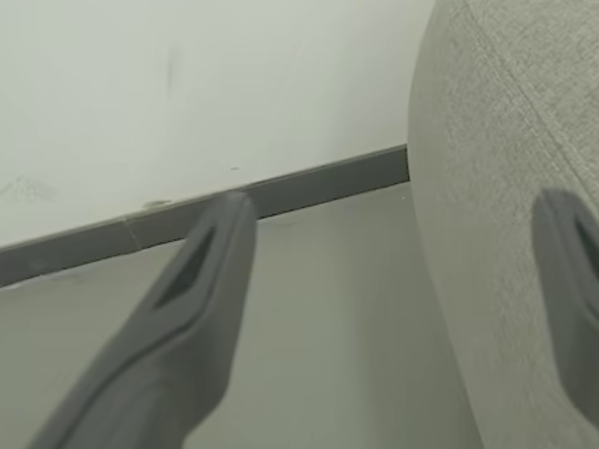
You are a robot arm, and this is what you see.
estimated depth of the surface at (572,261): 3.6 inches.
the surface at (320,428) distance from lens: 21.9 inches.
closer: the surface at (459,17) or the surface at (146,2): The surface at (459,17).
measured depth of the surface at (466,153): 11.3 inches.
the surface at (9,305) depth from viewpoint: 29.4 inches.
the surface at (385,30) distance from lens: 24.8 inches.
